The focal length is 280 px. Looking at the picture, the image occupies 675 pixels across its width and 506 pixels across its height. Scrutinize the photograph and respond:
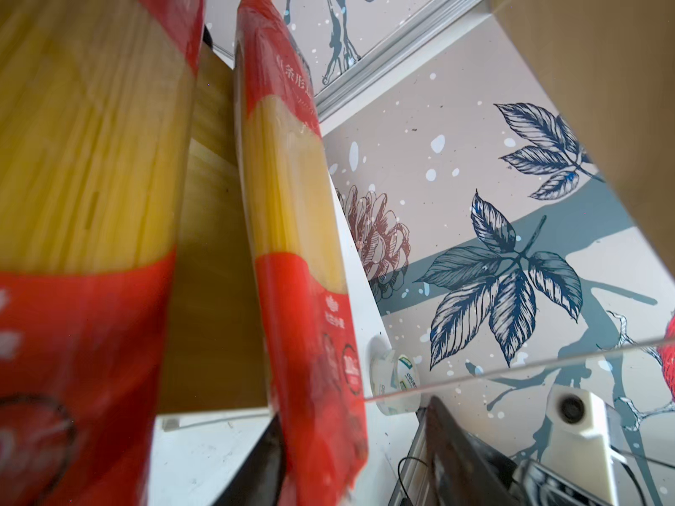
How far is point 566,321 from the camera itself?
0.490 meters

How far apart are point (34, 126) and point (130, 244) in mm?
33

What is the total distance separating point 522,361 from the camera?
53.7cm

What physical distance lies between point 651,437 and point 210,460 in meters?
0.682

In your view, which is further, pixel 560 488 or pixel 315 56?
pixel 315 56

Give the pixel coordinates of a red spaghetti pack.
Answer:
(304, 307)

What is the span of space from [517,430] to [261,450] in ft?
2.234

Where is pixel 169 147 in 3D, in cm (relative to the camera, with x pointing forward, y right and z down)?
(11.2, -6.2, -3.7)

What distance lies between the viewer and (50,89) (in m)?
0.083

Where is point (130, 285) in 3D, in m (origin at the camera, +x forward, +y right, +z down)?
(0.087, -0.058, 0.008)

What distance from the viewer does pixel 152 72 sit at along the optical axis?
11.4 centimetres

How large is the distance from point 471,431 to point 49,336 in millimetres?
731

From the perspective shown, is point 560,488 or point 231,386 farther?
point 560,488

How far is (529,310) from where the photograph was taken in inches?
20.49

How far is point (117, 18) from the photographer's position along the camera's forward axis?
0.355 ft

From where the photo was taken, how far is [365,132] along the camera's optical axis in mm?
672

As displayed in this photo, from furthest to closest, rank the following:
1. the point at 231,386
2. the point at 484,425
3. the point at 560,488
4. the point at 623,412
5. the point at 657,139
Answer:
the point at 484,425 > the point at 623,412 > the point at 560,488 > the point at 231,386 > the point at 657,139

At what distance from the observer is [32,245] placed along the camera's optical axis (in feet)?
0.231
